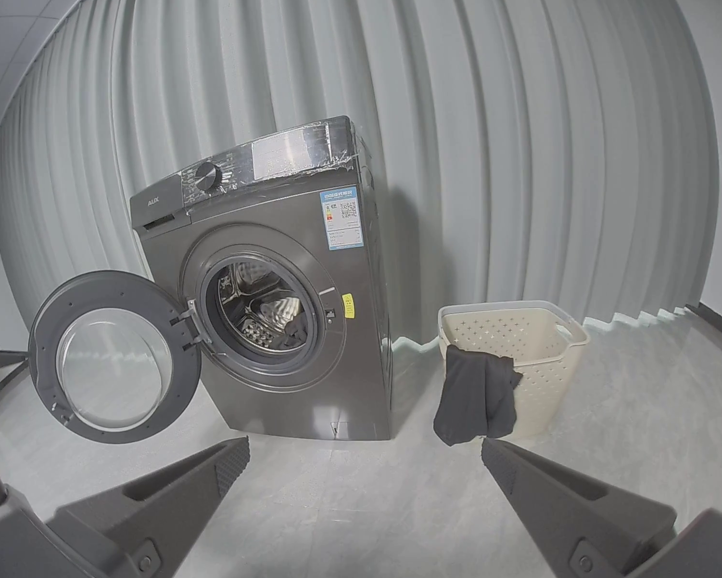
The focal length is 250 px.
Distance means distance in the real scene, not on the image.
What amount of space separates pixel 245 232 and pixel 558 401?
90.7 centimetres

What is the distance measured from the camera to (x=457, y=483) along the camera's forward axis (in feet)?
1.730

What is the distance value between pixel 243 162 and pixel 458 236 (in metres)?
0.846

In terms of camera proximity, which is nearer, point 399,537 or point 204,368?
point 399,537

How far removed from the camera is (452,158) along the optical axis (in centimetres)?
89.2

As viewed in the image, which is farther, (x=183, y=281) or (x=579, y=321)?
(x=579, y=321)

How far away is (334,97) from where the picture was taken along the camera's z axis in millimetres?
823

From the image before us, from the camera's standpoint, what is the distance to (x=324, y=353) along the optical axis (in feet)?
1.922

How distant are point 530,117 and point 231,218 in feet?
3.632

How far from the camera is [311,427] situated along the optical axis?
0.696 metres

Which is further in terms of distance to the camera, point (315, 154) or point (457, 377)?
point (457, 377)

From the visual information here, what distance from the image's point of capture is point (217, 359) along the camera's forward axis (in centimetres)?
65.3

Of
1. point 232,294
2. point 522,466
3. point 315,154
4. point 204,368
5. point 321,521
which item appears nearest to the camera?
point 522,466

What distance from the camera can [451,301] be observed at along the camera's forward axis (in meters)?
1.107

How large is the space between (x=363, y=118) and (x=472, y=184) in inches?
18.85

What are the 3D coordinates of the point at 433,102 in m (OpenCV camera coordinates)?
(0.277, -0.733, 0.838)

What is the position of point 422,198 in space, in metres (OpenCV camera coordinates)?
(0.231, -0.344, 0.913)

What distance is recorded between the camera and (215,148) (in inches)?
35.61

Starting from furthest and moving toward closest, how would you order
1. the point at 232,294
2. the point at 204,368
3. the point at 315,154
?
the point at 232,294 → the point at 204,368 → the point at 315,154

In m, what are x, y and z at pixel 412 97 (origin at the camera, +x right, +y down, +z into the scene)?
(0.185, -0.699, 0.783)

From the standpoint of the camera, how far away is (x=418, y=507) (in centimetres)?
48.3

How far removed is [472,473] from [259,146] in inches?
36.77

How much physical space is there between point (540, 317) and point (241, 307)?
103.0 cm
